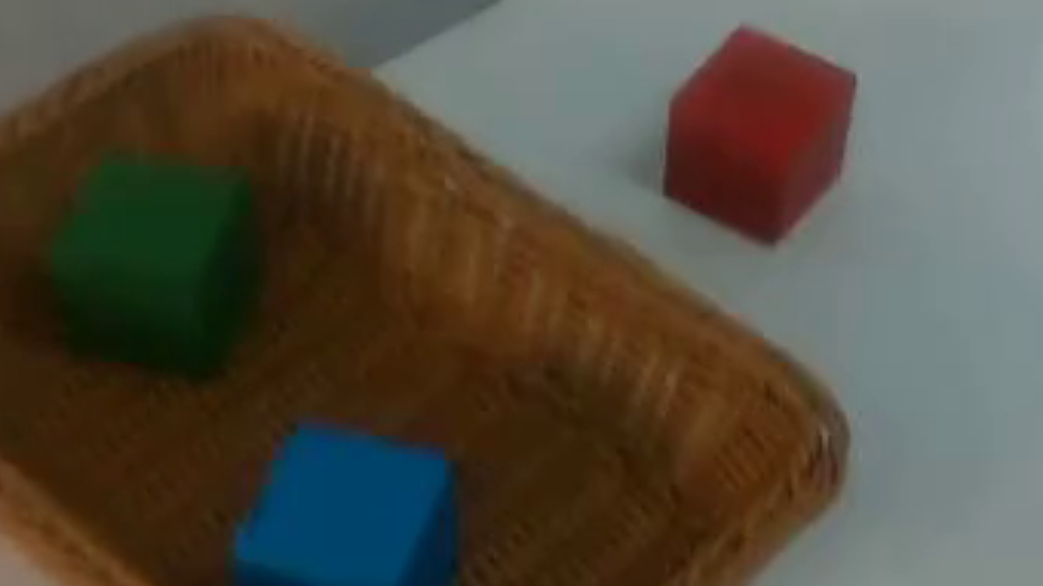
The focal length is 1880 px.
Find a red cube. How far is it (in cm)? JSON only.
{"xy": [759, 121], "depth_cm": 65.4}
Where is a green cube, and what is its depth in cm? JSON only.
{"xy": [151, 259], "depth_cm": 58.1}
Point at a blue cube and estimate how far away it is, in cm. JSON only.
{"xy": [351, 532], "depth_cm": 51.6}
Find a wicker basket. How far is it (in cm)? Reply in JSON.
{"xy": [636, 443], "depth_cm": 59.6}
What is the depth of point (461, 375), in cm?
62.2
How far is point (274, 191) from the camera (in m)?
0.663
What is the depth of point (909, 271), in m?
0.678
